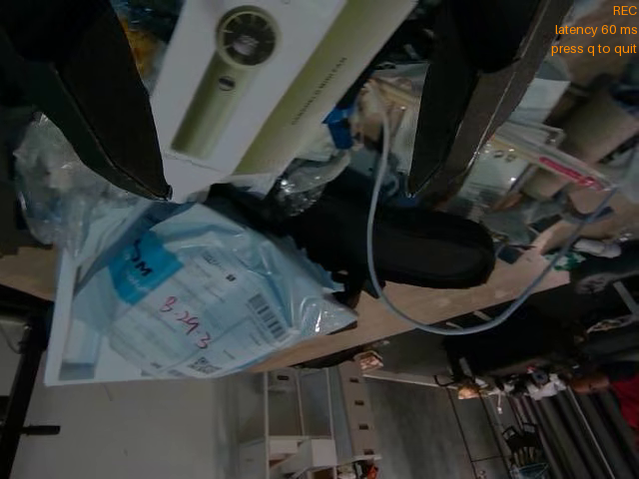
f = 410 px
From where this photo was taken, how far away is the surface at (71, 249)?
292 mm
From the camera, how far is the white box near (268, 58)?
180 mm
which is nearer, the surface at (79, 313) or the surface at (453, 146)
the surface at (453, 146)
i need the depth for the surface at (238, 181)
260 mm
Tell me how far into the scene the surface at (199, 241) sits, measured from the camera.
280 mm
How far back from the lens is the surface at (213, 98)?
192 mm
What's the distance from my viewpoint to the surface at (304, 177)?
278 mm
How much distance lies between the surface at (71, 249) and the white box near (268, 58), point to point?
211 mm
